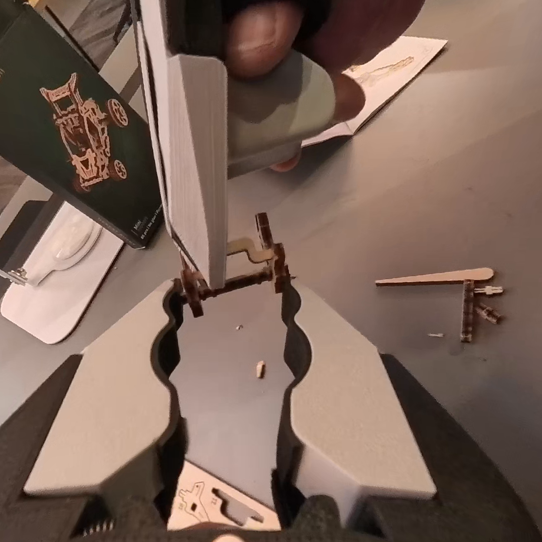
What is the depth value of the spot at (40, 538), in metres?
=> 0.046 metres
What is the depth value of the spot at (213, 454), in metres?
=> 0.190 metres
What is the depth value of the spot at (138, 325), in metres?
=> 0.098 metres
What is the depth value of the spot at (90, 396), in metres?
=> 0.072 metres
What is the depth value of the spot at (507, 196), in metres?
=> 0.207 metres
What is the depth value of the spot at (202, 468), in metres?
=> 0.188 metres
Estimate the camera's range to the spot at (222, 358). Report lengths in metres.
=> 0.223 metres
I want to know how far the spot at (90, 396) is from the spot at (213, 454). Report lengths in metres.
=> 0.142 metres
